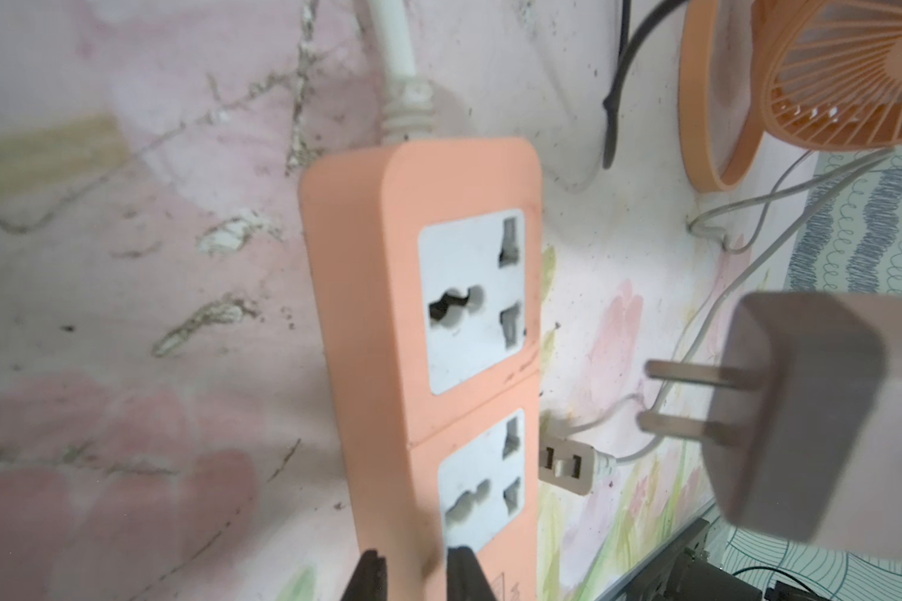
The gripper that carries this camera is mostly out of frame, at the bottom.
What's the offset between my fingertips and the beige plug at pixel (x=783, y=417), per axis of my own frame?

6.1 cm to the right; 4.8 cm up; 0.8 cm back.

